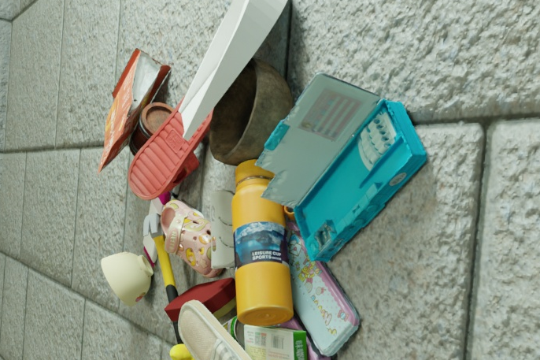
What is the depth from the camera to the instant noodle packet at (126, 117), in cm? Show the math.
Edge pixels: (158, 61), (97, 170)
Actual size parallel to the image plane ≈ 25.2 cm
Apparent size = √((158 - 97)² + (170 - 61)²) = 125 px
Focal length ≈ 720 px
Distance = focal length × actual size / apparent size = 720 × 25.2 / 125 = 145.2 cm
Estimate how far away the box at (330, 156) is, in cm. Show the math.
Edge pixels: (402, 104), (295, 221)
Actual size parallel to the image plane ≈ 19.9 cm
Apparent size = √((402 - 295)² + (221 - 104)²) = 159 px
Distance = focal length × actual size / apparent size = 720 × 19.9 / 159 = 90.1 cm
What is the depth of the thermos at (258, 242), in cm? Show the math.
Edge pixels: (254, 159), (266, 326)
Actual size parallel to the image plane ≈ 23.6 cm
Apparent size = √((266 - 254)² + (326 - 159)²) = 167 px
Distance = focal length × actual size / apparent size = 720 × 23.6 / 167 = 101.7 cm
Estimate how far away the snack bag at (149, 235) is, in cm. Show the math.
Edge pixels: (168, 192), (153, 269)
Actual size parallel to the image plane ≈ 15.9 cm
Apparent size = √((168 - 153)² + (269 - 192)²) = 78 px
Distance = focal length × actual size / apparent size = 720 × 15.9 / 78 = 146.8 cm
